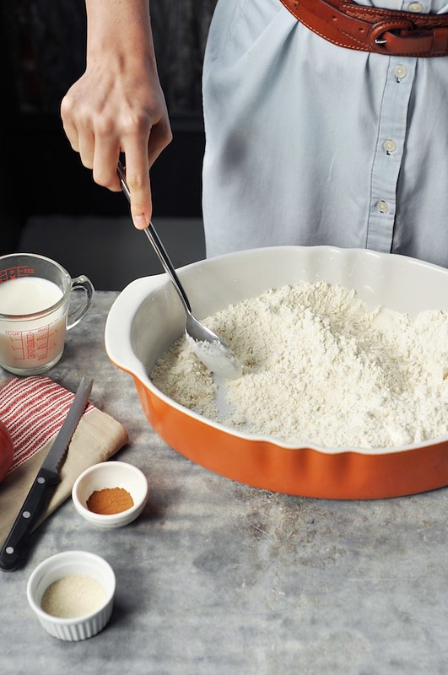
how wide would u say the shirt placket is
(Unit: millimeters) 27 mm or so.
Does the measuring cup handle located at (88, 299) measure less than 10 mm from side to side? nope
What gripper opening do I need for the small white ramekin located at (61, 571) (millimeters)? Maybe 67 mm.
Give the true size of the ground cinnamon along its longest axis. (Unit: millimeters) 37 mm, roughly.
